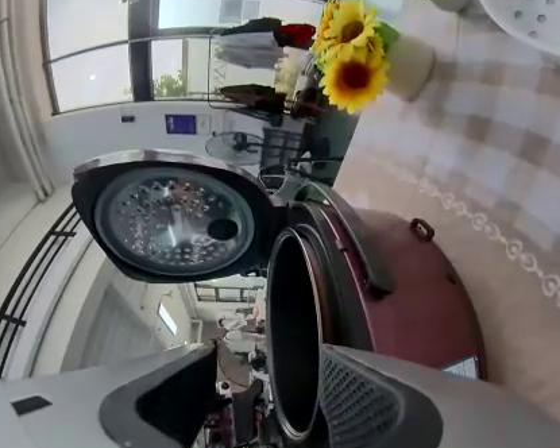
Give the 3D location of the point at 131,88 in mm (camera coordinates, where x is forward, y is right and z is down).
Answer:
(2316, -2114, -2058)

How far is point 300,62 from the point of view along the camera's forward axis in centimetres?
240.6

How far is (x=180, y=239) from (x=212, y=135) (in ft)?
9.641

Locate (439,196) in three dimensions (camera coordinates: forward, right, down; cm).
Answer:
(22.8, 20.3, -4.0)

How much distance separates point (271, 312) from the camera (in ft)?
1.019

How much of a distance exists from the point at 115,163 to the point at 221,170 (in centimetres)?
11.4

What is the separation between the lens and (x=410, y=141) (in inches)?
11.00

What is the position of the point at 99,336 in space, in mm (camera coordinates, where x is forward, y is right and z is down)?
(1627, -2087, 1248)

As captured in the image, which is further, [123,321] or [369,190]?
[123,321]

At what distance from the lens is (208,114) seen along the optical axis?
259.9 centimetres

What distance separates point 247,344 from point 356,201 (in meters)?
3.009

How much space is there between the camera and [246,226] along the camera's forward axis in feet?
0.957

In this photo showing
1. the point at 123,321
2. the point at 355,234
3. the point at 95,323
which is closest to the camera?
the point at 355,234

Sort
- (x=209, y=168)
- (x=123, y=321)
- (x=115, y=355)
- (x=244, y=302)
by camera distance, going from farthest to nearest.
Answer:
1. (x=244, y=302)
2. (x=123, y=321)
3. (x=115, y=355)
4. (x=209, y=168)

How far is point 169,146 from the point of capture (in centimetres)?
278.5

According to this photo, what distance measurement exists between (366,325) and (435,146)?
0.261 m

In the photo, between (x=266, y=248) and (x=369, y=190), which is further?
(x=369, y=190)

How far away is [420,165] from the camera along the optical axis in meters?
0.262

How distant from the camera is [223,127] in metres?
2.745

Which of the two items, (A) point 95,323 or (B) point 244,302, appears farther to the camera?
(B) point 244,302

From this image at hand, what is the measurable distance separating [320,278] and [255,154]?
9.743 feet

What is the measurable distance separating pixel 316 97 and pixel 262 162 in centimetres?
115.5

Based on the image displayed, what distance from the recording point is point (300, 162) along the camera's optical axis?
5.581 ft
